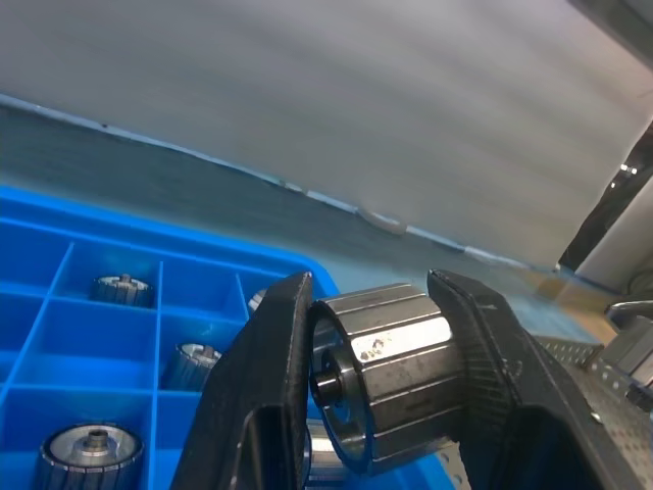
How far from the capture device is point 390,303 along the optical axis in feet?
0.264

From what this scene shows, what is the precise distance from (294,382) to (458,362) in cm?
3.1

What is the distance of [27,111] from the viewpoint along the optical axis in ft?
1.525

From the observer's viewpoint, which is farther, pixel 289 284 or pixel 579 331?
pixel 579 331

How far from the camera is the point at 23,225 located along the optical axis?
0.700ft

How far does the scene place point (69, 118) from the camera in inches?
19.14

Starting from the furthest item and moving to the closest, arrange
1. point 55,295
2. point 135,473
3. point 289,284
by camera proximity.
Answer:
point 55,295
point 135,473
point 289,284

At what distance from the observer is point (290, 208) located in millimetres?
557

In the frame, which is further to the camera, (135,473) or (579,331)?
(579,331)

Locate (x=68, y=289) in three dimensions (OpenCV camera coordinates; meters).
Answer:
(-0.147, 0.023, 0.228)

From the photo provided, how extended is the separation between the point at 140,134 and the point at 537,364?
56.1cm

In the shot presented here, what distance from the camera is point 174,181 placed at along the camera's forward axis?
0.472 meters

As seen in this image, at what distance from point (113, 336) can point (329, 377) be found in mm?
168

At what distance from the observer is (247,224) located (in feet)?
1.509

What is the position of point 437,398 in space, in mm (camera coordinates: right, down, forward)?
(20, 26, 70)

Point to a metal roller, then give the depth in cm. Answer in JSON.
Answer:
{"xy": [383, 378], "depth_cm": 6.8}

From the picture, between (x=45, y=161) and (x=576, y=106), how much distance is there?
0.794 metres

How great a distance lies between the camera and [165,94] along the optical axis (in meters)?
0.504
